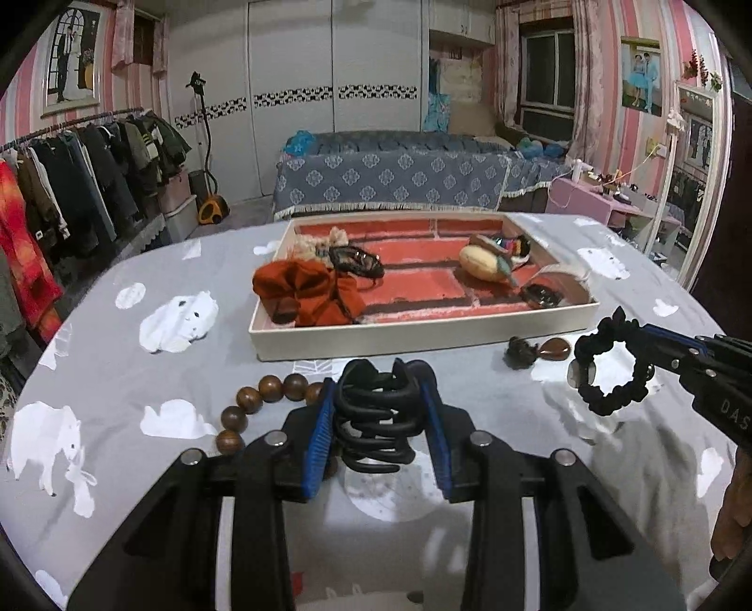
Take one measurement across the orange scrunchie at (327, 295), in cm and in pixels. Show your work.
Physical span ≈ 9.1 cm
Edge pixels: (256, 293), (357, 293)
Apparent span = 357 - 256 = 101 px
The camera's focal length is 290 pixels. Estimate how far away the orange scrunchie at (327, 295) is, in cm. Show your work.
Distance = focal length · physical span / apparent span = 290 · 9.1 / 101 = 26.1 cm
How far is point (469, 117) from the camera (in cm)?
285.5
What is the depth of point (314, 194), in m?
1.314
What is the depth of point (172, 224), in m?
2.067
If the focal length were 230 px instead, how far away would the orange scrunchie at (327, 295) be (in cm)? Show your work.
Distance = focal length · physical span / apparent span = 230 · 9.1 / 101 = 20.7 cm
